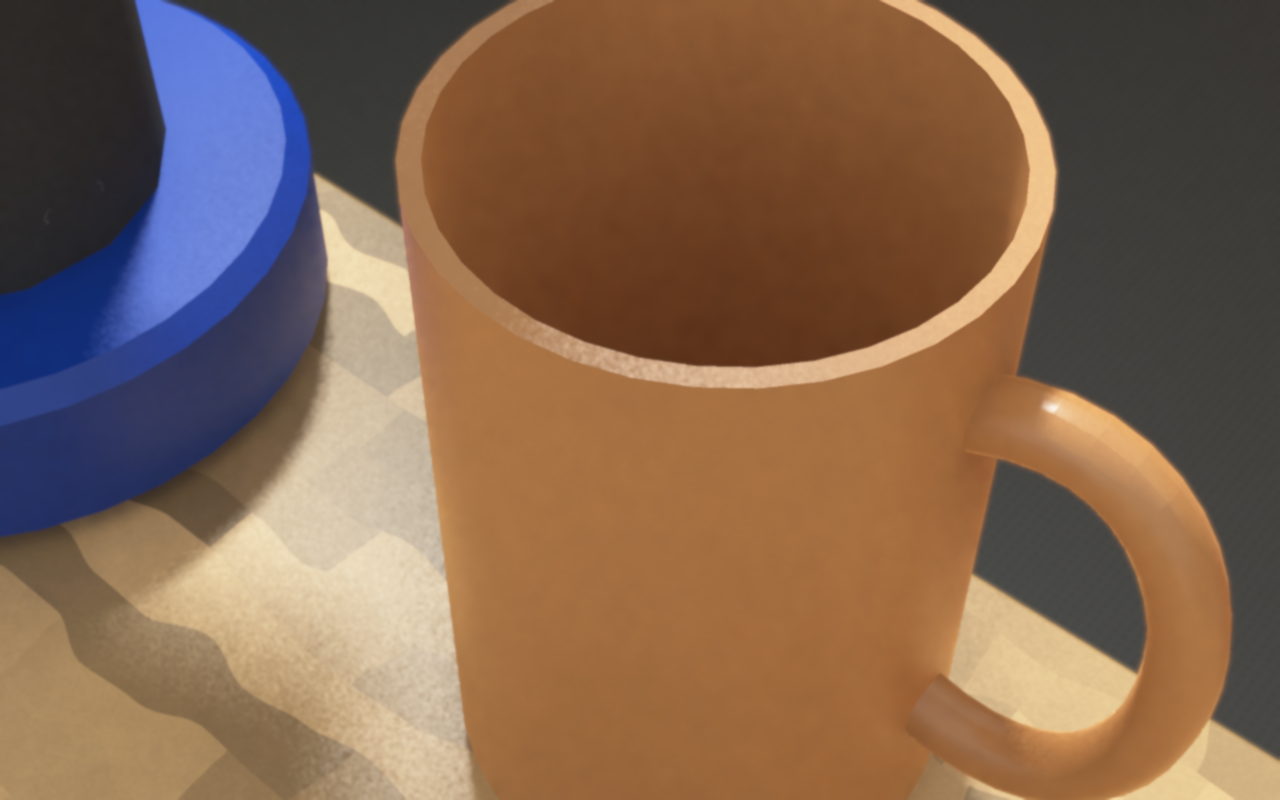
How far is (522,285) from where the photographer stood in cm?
27.2

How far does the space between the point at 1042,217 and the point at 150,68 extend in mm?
182

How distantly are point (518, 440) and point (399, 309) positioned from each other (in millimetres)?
152

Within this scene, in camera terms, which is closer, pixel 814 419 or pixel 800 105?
pixel 814 419

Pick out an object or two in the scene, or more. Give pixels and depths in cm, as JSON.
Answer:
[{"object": "mug", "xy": [766, 498], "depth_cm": 21.0}]

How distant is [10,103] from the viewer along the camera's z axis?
292 millimetres

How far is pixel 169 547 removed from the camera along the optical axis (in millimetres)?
323

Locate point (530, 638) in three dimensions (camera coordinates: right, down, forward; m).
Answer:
(-0.014, 0.031, 0.244)

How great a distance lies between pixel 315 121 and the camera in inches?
72.06

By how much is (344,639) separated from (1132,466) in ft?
0.486

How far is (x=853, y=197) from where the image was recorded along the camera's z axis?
26.7 cm

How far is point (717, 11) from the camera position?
0.824 ft

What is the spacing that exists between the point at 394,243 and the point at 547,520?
0.536 feet

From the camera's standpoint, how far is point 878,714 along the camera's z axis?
0.840 ft

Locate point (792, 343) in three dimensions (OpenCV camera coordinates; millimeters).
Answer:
(24, -9, 295)

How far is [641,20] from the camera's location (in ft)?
0.822

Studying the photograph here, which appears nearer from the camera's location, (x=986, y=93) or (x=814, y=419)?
(x=814, y=419)
